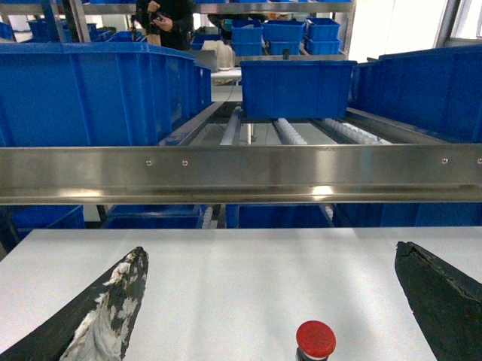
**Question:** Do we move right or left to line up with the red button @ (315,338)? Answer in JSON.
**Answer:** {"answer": "right"}

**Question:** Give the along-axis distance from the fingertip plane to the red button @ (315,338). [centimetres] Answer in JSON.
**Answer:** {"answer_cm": 10.0}

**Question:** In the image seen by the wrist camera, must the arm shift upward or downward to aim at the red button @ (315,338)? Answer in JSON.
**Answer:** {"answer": "down"}

